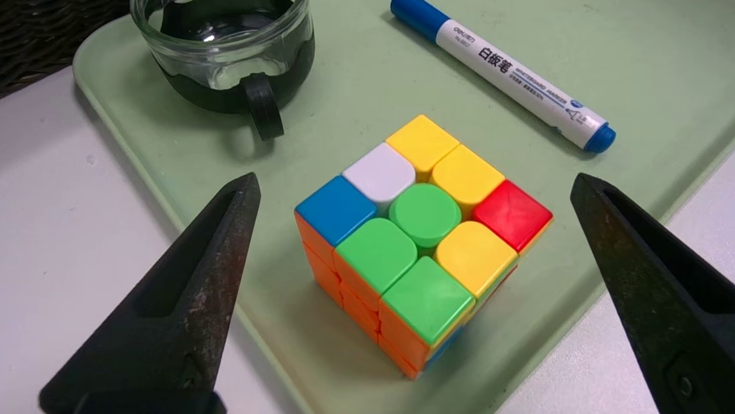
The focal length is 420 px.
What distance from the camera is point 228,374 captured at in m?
0.159

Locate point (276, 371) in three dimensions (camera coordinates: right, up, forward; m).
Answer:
(-0.031, -0.056, 0.146)

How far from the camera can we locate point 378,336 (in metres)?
0.147

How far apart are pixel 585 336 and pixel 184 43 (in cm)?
19.7

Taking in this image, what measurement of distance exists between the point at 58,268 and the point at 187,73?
9.8 centimetres

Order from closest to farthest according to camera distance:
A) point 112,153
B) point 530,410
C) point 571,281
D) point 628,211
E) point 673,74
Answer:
1. point 628,211
2. point 530,410
3. point 571,281
4. point 112,153
5. point 673,74

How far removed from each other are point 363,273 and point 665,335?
68 millimetres

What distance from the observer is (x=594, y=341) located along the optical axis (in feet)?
0.533

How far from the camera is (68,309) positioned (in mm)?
170

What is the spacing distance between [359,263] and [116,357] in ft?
0.201

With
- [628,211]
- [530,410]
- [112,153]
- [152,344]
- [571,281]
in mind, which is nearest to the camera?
[152,344]

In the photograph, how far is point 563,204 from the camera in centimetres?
18.9

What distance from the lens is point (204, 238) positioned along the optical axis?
9.3cm

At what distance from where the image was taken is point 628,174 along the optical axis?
0.197m

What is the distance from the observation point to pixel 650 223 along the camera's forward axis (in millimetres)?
93

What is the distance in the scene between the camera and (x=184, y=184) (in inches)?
7.65

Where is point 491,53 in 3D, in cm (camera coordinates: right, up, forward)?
(6.5, 8.0, 21.3)

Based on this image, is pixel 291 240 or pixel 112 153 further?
pixel 112 153

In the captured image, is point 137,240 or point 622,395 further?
point 137,240

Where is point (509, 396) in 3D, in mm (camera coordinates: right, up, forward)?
(50, -67, 147)

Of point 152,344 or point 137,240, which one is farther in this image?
point 137,240

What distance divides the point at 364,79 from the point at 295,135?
0.051m
